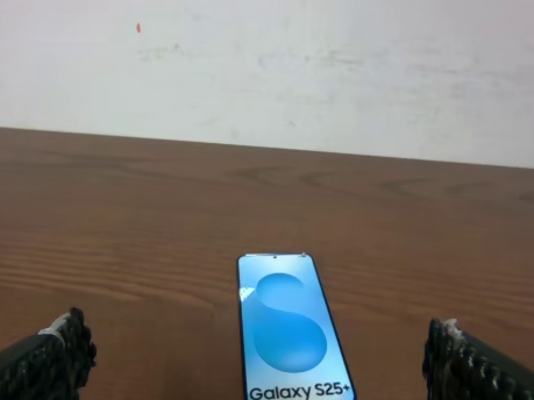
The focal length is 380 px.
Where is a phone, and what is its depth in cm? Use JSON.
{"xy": [298, 383], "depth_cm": 25.7}
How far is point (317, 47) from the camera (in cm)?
53.3
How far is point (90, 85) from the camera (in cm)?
58.1
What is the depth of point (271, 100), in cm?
57.5
